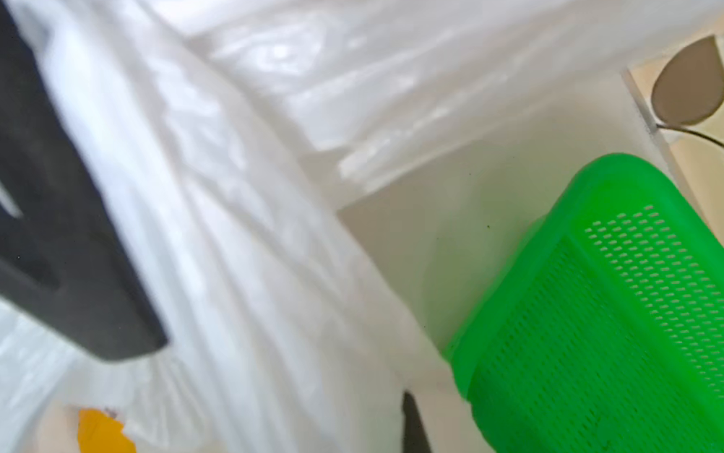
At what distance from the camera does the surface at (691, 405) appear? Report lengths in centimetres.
47.1
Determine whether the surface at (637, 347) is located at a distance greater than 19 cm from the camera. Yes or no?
yes
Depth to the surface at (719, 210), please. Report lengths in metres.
0.525
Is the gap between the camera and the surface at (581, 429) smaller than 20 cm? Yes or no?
no
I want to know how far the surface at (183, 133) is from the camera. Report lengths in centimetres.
5.5
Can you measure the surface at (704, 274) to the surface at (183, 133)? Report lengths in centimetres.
46.7
